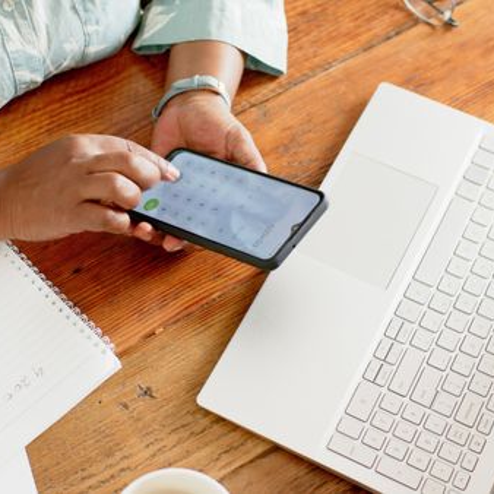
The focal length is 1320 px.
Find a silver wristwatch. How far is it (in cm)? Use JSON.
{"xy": [192, 86], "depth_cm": 121.8}
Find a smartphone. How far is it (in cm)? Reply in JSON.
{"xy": [231, 209], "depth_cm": 111.7}
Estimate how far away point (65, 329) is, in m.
1.114
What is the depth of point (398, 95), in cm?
123.7
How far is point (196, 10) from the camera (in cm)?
126.6
